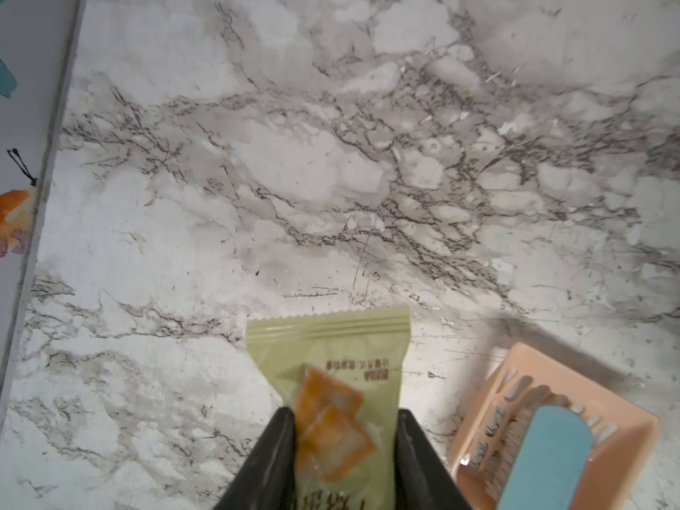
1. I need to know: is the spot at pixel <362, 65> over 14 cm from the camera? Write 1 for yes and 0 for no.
1
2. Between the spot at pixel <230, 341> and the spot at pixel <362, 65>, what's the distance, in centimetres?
approx. 21.4 cm
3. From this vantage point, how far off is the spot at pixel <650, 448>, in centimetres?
approx. 15.8 cm
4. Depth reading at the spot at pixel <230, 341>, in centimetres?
approx. 21.1 cm
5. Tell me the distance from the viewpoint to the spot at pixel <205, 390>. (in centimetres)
approx. 21.1 cm
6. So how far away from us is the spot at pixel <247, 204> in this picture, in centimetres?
approx. 21.6 cm
